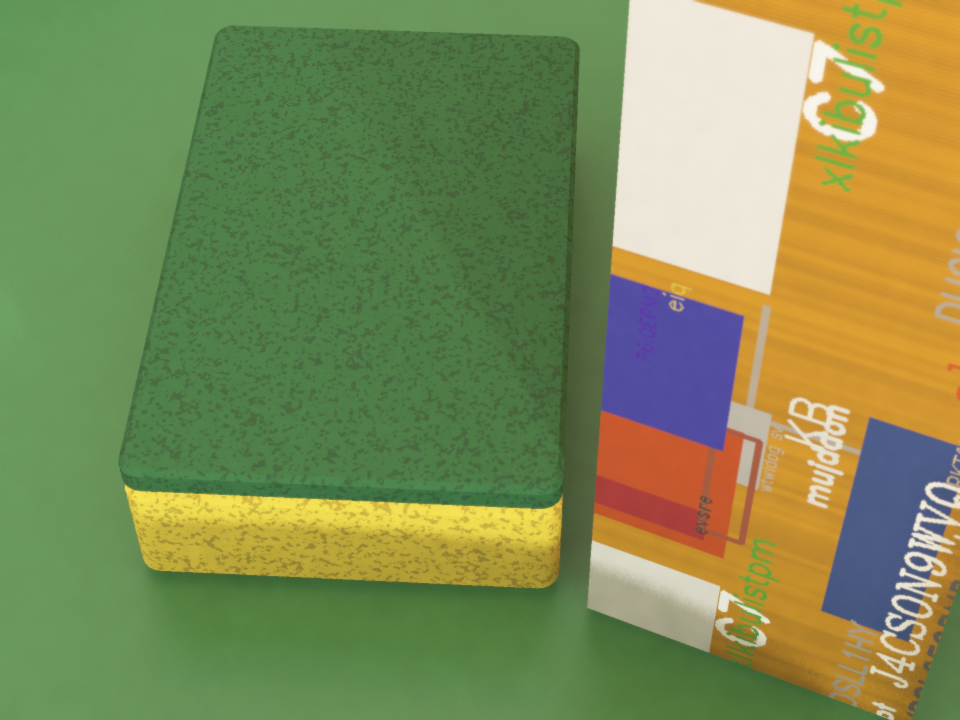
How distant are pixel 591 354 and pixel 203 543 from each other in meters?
0.087

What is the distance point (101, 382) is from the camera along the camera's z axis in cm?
35.6

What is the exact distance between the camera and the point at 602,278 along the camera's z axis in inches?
14.66

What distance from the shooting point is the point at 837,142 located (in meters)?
0.222

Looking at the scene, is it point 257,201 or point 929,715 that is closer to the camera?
point 929,715

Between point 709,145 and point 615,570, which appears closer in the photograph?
point 709,145

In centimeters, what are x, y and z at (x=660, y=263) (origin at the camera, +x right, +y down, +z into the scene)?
(2.4, -1.3, 25.0)

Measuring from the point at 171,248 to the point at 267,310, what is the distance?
0.024 meters

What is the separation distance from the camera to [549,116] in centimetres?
35.8

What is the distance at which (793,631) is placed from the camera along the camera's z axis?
0.301 meters

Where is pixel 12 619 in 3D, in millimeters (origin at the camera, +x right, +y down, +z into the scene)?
(-81, 45, 322)

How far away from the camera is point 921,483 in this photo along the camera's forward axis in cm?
26.1

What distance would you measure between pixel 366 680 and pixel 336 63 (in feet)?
0.411

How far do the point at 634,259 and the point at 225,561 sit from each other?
10.8 centimetres

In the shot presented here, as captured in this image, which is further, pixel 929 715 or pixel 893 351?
pixel 929 715

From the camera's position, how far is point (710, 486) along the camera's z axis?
0.925 ft

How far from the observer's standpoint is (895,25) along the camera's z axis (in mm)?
206
